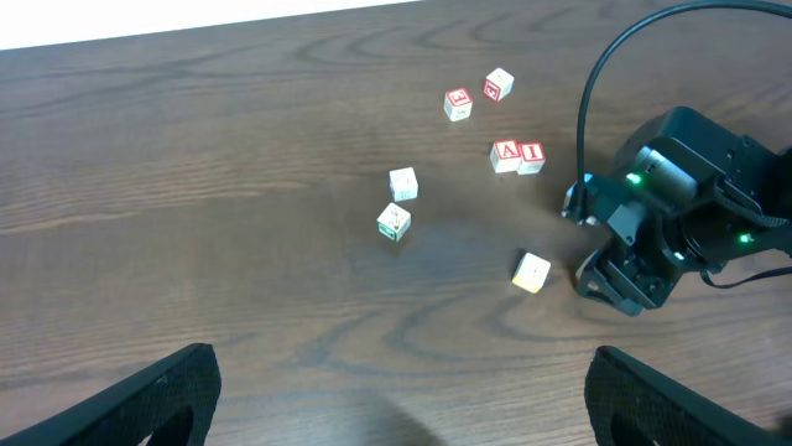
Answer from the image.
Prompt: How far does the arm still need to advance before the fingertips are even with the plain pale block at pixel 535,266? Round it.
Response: 32 centimeters

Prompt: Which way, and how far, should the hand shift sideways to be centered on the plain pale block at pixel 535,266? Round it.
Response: right by 15 centimeters

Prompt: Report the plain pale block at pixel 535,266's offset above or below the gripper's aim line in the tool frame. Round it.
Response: down by 17 centimeters

